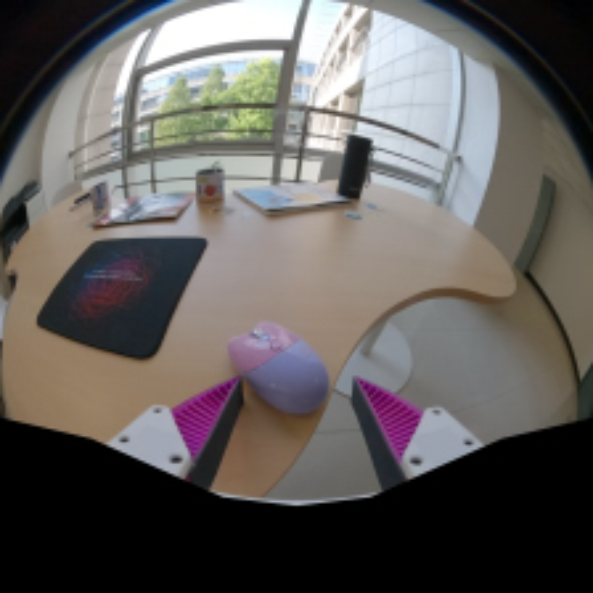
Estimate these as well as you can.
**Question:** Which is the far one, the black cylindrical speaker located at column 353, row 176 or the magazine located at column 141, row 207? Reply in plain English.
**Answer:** The farther one is the black cylindrical speaker.

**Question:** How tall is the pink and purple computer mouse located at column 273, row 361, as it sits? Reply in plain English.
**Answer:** It's 35mm tall.

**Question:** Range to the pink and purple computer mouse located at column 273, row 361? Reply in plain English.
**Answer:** The pink and purple computer mouse located at column 273, row 361 sits about 184mm away.

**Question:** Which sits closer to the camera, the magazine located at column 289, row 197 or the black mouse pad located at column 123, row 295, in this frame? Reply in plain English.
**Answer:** The black mouse pad, I think.

